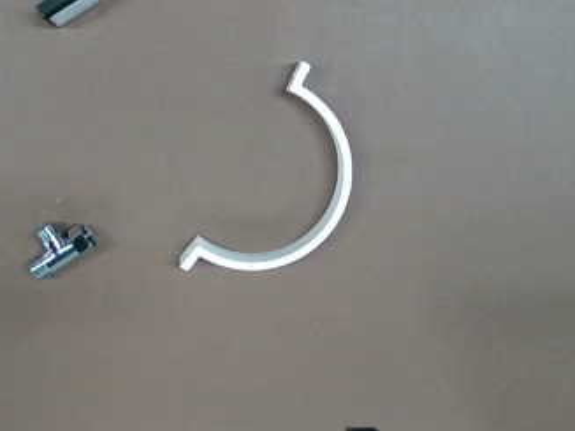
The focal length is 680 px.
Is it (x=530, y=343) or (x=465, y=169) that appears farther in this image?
(x=530, y=343)

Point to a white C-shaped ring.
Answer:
[343,183]

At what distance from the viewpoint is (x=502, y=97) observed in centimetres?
58.7

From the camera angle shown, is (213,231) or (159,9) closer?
(159,9)

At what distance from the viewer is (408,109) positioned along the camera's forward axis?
0.578 metres

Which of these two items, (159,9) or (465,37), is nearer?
(159,9)

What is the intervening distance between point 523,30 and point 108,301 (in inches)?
16.16

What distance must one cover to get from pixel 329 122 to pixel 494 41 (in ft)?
0.493

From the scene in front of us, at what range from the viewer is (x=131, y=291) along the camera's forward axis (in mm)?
576

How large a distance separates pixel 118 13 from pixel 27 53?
8.2 cm

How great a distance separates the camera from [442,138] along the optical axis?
0.587 metres

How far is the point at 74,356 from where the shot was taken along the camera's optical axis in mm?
581

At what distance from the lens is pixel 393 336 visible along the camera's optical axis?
0.616m

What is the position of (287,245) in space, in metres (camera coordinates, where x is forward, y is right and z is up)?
(0.586, -0.002, -0.025)

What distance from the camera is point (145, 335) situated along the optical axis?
586mm

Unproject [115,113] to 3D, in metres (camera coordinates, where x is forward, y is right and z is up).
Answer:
(0.545, -0.142, 0.084)

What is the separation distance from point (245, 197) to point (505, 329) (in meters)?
0.256

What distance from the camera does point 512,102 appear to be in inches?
23.18
